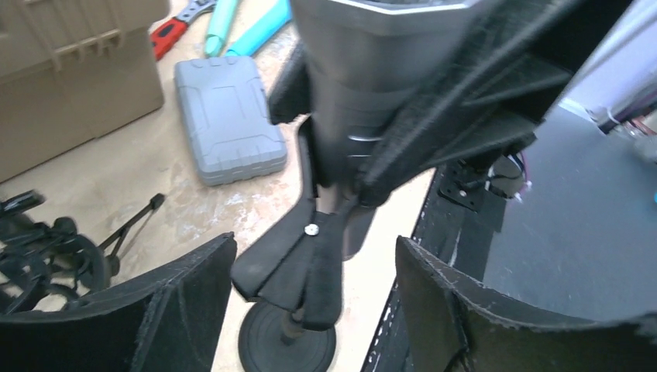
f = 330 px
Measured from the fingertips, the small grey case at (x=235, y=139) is thirty-three centimetres away.
